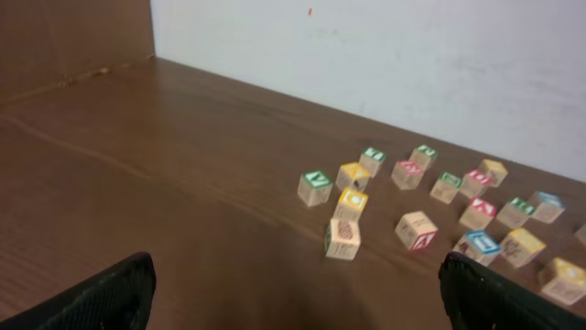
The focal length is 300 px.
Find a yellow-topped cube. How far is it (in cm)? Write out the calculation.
Location: (352, 200)
Edges: (339, 201), (362, 210)
Apparent span = sqrt((362 - 339)^2 + (210 - 201)^2) = 25 px
True span: about 2.8 cm
Depth = focal length * true span / apparent span = 300 * 2.8 / 25 = 33.6 cm
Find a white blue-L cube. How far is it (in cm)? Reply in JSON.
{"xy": [477, 246], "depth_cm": 32.4}
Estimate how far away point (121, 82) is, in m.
0.567
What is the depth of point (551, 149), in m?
0.537
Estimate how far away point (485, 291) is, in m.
0.072
